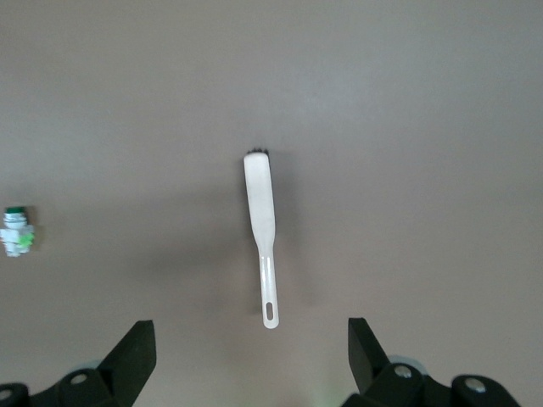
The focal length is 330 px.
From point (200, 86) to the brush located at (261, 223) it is 24.0 cm.
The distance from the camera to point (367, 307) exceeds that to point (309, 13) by 10.8 cm.
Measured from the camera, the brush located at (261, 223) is 53.0 cm away.
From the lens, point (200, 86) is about 52.2 cm away.
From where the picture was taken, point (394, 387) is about 9.7 cm away.
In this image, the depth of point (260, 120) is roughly 53.2 cm.
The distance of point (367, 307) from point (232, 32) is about 52.2 cm.
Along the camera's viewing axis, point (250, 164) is 50.6 cm out.
